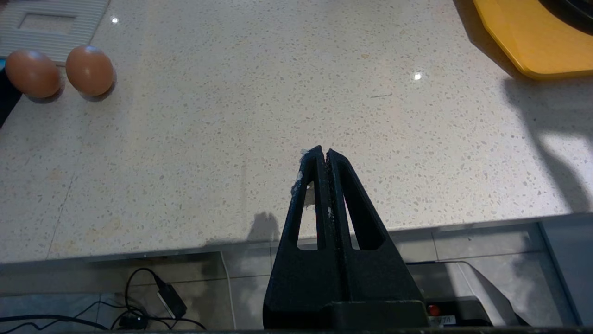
depth of the point at <207, 141> 33.1 centimetres
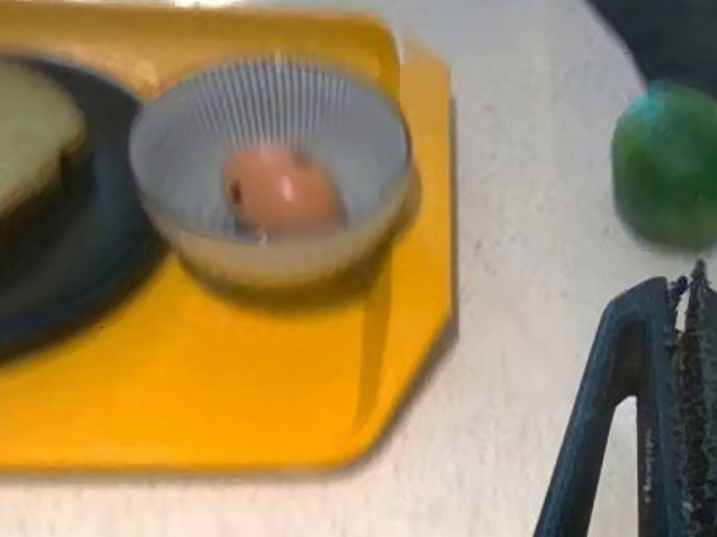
depth of the point at <199, 522> 39.0 centimetres
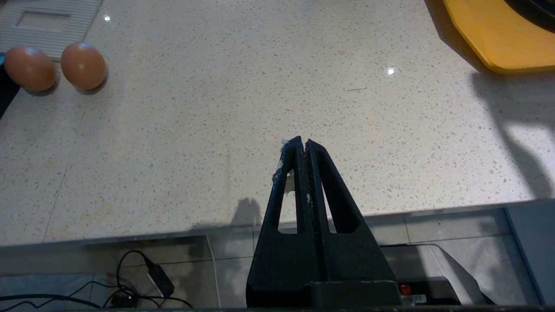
depth of the point at <289, 125> 33.0 centimetres
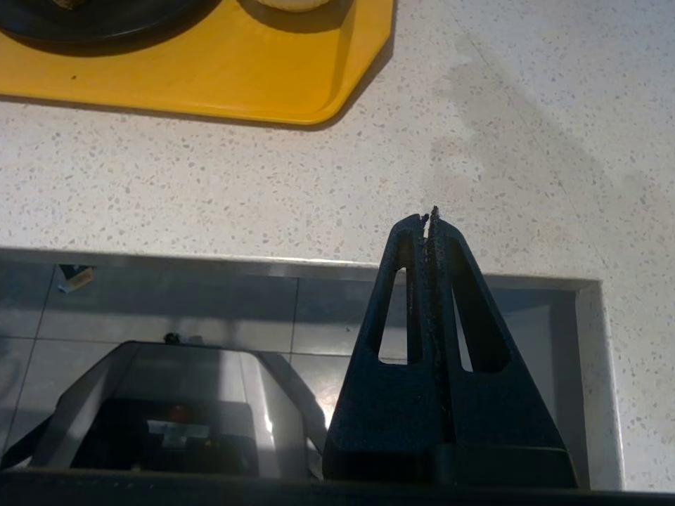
depth of the point at <150, 298> 119.0 centimetres
